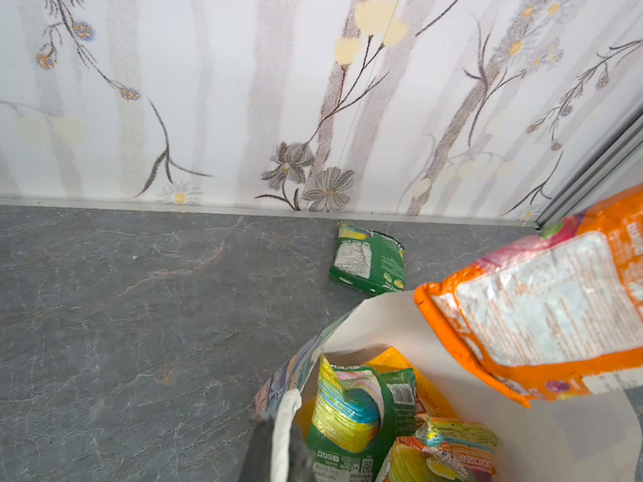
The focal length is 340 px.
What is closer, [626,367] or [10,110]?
[626,367]

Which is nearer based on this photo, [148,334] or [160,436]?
[160,436]

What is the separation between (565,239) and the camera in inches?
6.37

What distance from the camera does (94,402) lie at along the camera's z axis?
13.73 inches

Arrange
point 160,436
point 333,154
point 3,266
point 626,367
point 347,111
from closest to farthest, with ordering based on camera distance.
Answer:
point 626,367 → point 160,436 → point 3,266 → point 347,111 → point 333,154

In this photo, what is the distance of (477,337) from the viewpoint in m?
0.183

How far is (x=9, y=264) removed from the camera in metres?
0.408

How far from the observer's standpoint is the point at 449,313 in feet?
0.606

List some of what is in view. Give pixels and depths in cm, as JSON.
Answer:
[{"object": "green packet", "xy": [367, 259], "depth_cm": 57.5}]

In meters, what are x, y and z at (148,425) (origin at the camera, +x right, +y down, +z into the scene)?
(-0.191, 0.190, 0.354)

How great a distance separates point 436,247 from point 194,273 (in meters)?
0.474

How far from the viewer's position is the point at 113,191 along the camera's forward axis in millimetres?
540

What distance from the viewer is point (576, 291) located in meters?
0.162

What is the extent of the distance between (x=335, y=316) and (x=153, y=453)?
29.2 centimetres

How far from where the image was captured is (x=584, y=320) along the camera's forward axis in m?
0.164

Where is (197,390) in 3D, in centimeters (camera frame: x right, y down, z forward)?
(-15.0, 16.9, 39.5)

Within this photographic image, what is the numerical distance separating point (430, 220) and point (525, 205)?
0.261 meters

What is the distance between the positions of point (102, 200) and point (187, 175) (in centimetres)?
15.1
